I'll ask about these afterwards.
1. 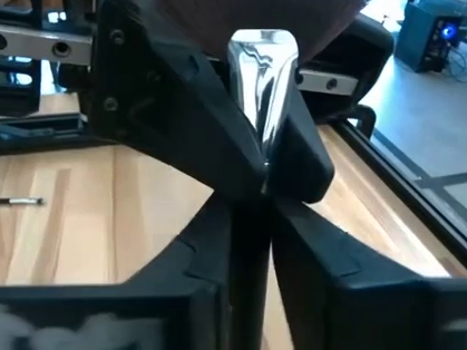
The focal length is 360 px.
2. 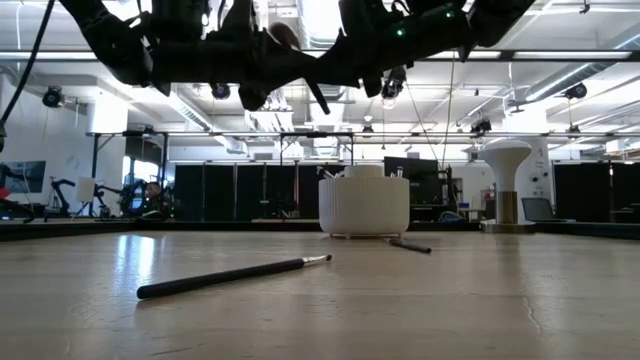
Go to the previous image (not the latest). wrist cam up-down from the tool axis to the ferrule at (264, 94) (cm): up 3
